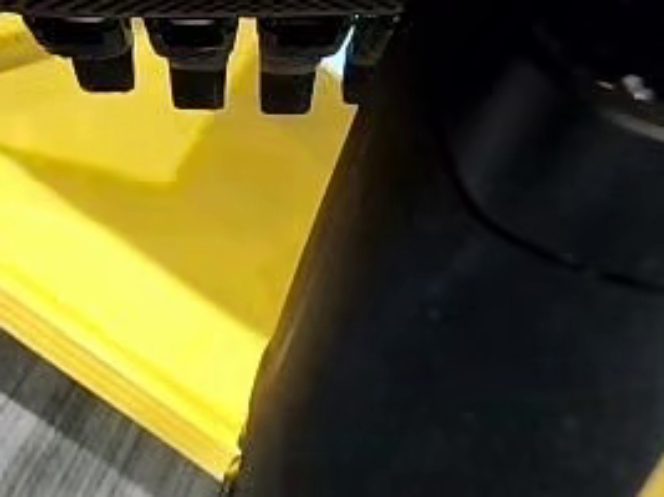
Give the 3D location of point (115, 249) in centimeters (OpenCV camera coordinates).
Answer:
(-15.5, 0.2, 51.8)

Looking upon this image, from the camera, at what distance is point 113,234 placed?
522 mm

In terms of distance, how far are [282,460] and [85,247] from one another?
0.45 metres

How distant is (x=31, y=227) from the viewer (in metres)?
0.48

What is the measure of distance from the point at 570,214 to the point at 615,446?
23 mm

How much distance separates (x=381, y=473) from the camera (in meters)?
0.08

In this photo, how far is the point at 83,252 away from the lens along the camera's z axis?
50.1cm

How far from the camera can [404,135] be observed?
2.74 inches

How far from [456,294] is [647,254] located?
0.02 metres

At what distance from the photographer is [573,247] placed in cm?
6.6

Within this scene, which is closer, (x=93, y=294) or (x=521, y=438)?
(x=521, y=438)

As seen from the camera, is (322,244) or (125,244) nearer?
(322,244)

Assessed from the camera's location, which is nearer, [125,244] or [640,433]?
[640,433]

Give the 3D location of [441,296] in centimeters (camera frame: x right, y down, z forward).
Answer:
(0.9, 0.4, 7.0)

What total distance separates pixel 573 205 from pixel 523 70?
1.2cm

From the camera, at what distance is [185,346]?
1.715 feet

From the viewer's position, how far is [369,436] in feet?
0.25

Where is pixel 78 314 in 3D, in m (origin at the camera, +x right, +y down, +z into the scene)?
(-0.169, 0.045, 0.484)

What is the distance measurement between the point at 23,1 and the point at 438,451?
6.9cm

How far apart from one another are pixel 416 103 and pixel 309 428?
1.37 inches

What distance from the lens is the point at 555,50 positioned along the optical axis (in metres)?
0.06
